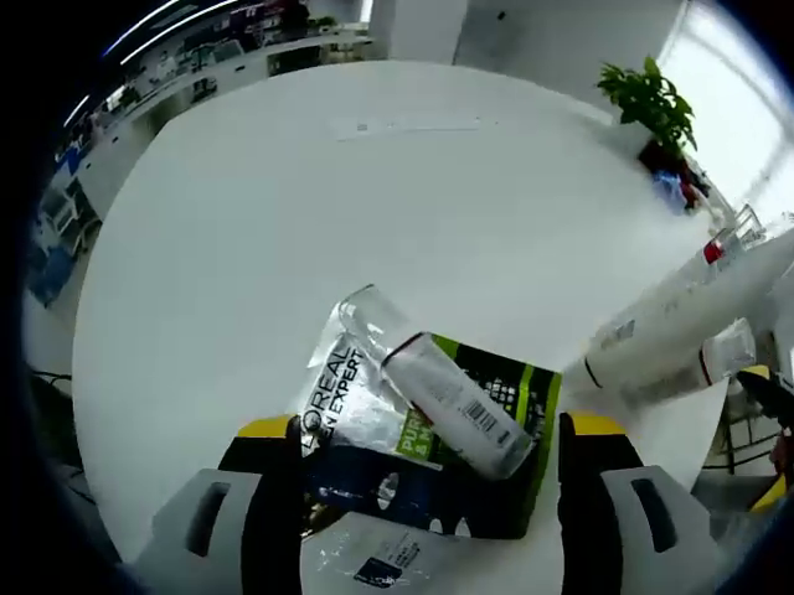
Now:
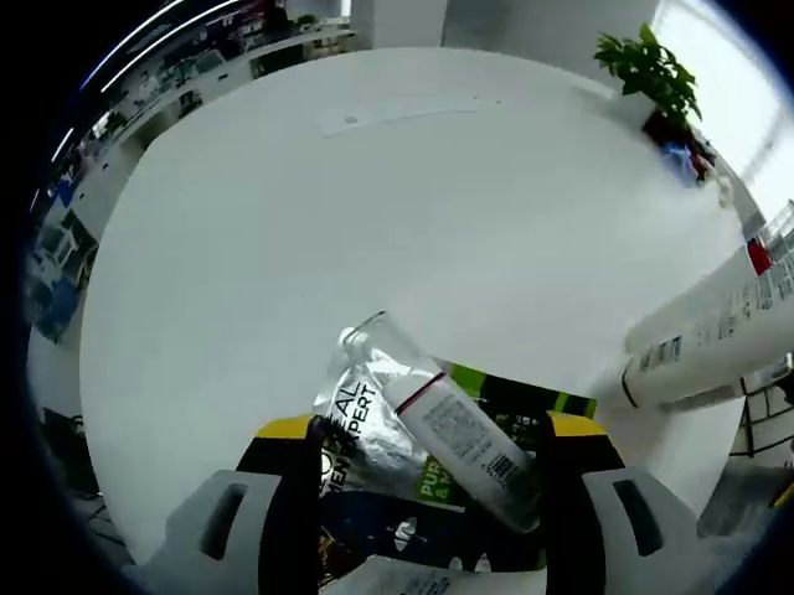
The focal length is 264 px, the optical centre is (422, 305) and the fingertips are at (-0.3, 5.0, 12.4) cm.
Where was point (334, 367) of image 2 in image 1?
[328, 334]
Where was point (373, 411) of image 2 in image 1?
[361, 372]
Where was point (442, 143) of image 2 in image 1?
[444, 156]
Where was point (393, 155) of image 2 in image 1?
[398, 163]
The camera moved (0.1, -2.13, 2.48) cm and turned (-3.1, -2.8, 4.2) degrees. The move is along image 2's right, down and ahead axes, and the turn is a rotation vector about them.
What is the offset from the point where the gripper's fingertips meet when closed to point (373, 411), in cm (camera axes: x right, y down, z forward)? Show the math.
In image 1: (361, 372)
Lens distortion: too large to triangulate
Depth ≈ 12.4 cm
Right of the camera ≈ -2.5 cm
Down from the camera ≈ 5.4 cm
Offset = (right, down, depth) − fingertips = (-2.5, 5.4, 12.4) − (-0.3, 5.0, 12.4) = (-2.2, 0.4, 0.0) cm
Between the fingers? maybe
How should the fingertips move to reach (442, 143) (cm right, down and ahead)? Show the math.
In image 1: (444, 156)
Lens distortion: too large to triangulate
Depth ≈ 22.9 cm
Right of the camera ≈ 2.0 cm
Down from the camera ≈ -16.4 cm
Offset = (right, down, depth) − fingertips = (2.0, -16.4, 22.9) − (-0.3, 5.0, 12.4) = (2.3, -21.4, 10.5) cm
Between the fingers? no
